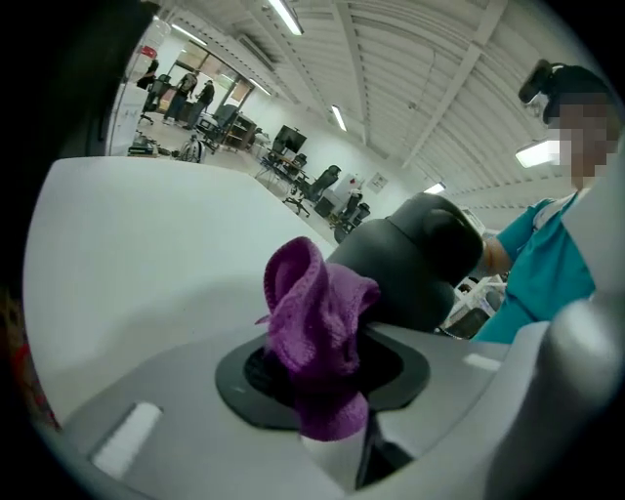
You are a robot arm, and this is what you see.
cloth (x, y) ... (317, 331)
